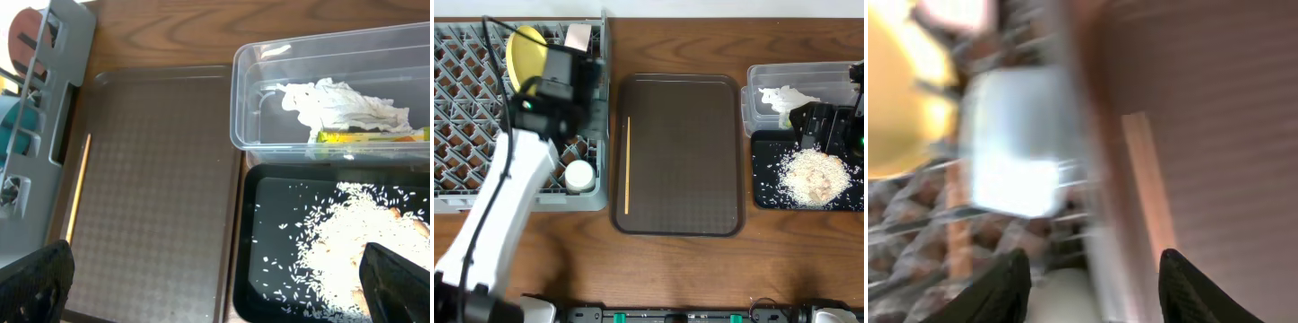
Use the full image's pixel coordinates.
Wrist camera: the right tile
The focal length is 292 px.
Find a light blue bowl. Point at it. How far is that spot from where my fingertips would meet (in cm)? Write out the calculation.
Where the fingertips would meet: at (1086, 265), depth ≈ 9.5 cm
Light blue bowl: at (1020, 135), depth ≈ 17.8 cm
Forward = object depth - fingertip depth = 17.8 - 9.5 = 8.3 cm
Right of the fingertips ≈ -4.1 cm
Down from the fingertips ≈ -5.0 cm
Total distance = sqrt(forward^2 + right^2 + down^2) = sqrt(8.3^2 + (-4.1)^2 + (-5.0)^2) = 10.5 cm
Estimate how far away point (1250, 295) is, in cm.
27.9
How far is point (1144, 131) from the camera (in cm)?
29.9
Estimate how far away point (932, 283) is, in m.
0.280
